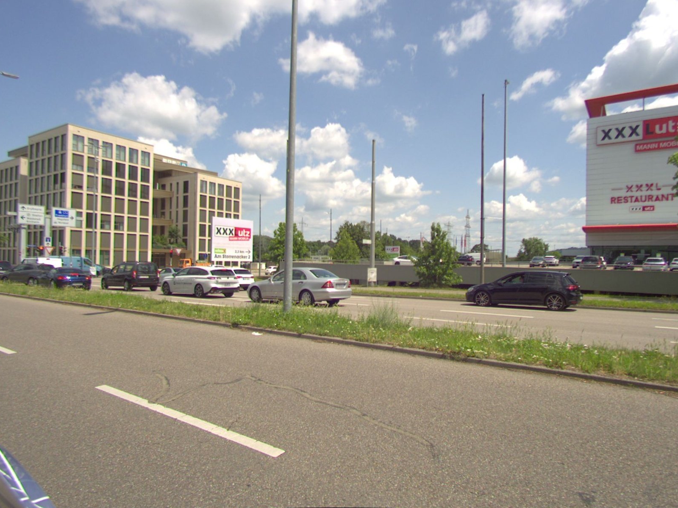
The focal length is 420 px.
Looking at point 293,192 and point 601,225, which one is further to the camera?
point 601,225

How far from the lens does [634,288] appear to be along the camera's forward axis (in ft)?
81.0

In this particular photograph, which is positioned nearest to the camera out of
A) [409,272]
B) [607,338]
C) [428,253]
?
[607,338]

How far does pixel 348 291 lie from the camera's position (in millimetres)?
15456

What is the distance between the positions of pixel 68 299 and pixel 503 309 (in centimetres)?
1533

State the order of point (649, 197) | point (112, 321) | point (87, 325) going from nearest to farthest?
point (87, 325) → point (112, 321) → point (649, 197)

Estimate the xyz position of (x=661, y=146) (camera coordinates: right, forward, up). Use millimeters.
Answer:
(50433, 65847, 16339)

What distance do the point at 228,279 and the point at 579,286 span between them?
14227 millimetres

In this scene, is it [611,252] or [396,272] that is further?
[611,252]

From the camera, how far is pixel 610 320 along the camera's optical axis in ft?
39.5

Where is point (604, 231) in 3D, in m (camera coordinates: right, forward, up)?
(44.37, 70.34, 3.71)

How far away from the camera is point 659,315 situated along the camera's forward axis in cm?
1395

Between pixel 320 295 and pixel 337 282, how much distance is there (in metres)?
0.78

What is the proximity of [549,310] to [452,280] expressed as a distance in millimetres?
11281

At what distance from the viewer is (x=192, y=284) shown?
63.4ft

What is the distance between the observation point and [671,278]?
23.7m

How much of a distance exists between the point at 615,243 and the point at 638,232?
11.7 ft

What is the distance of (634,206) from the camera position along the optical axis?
6787 cm

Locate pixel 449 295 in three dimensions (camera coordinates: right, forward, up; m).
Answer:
(5.40, 20.55, -1.97)

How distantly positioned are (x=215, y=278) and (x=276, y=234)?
123 feet

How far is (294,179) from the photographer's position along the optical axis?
31.2 feet

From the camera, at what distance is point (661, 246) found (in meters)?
65.9

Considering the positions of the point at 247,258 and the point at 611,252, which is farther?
the point at 611,252
